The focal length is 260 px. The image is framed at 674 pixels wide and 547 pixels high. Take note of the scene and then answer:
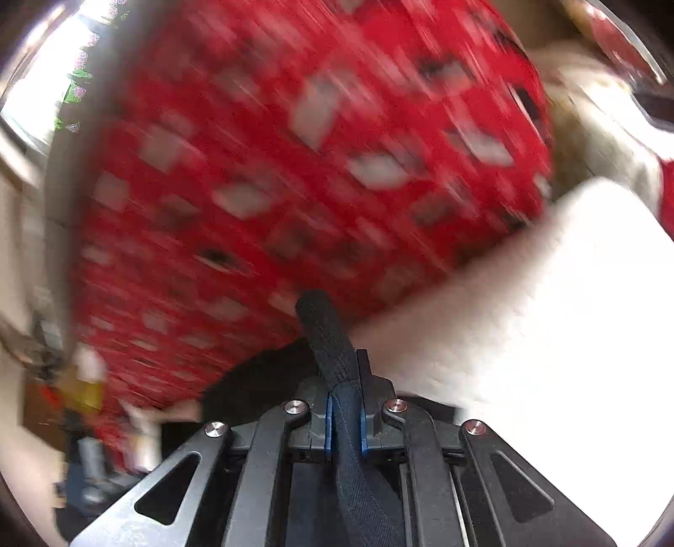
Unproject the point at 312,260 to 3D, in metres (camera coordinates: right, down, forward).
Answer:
(-0.022, -0.023, 0.211)

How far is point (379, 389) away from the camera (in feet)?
0.30

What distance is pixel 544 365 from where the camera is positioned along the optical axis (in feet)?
0.45

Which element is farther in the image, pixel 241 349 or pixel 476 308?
pixel 241 349

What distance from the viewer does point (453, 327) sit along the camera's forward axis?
0.681ft

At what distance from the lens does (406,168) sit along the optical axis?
161 millimetres

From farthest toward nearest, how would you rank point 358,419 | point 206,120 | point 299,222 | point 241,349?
point 241,349
point 299,222
point 206,120
point 358,419

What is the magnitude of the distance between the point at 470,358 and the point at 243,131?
229 mm

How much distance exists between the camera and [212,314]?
24.6 centimetres

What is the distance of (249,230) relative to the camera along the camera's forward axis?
18.2cm

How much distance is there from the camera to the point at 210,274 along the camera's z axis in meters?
0.21

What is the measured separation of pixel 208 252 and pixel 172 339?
0.526 feet

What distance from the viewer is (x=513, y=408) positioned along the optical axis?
5.47 inches

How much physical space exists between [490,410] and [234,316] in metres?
0.25

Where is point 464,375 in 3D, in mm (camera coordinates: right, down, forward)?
(99, 69, 180)

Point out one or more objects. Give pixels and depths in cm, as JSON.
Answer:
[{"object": "red blanket", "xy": [295, 168], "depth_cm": 15.3}, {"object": "white cover", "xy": [548, 294], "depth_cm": 15.7}]

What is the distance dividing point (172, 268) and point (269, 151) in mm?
136

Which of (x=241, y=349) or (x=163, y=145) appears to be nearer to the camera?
(x=163, y=145)
